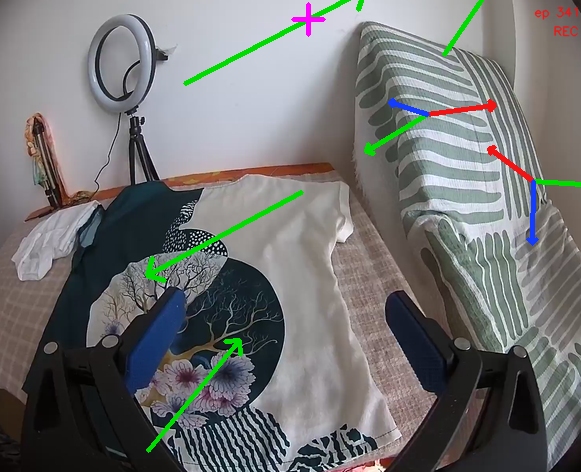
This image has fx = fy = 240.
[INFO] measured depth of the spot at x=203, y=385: 209 millimetres
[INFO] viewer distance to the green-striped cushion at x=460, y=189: 396 millimetres
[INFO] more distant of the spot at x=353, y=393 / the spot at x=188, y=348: the spot at x=188, y=348
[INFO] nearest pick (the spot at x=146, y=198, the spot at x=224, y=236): the spot at x=224, y=236
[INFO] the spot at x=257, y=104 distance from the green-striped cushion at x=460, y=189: 504 millimetres
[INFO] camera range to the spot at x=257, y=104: 535 millimetres
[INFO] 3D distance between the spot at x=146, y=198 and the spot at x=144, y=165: 86 millimetres
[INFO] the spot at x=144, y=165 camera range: 494 millimetres
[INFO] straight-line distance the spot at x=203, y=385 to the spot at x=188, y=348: 49 millimetres
